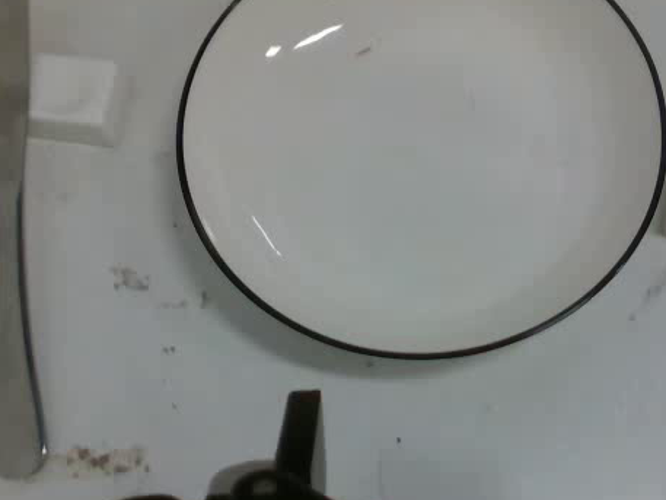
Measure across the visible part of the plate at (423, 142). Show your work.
Actual span ≈ 18.4 cm
Edges: (178, 158), (665, 158)
Span in pixels = 665 - 178 = 487 px
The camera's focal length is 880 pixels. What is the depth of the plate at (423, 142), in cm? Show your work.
Depth = focal length · actual span / span in pixels = 880 · 18.4 / 487 = 33.2 cm
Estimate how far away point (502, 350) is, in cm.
33.9
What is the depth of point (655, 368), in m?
0.34
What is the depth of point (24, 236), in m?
0.36
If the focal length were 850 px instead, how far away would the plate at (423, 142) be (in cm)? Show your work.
Depth = focal length · actual span / span in pixels = 850 · 18.4 / 487 = 32.1 cm
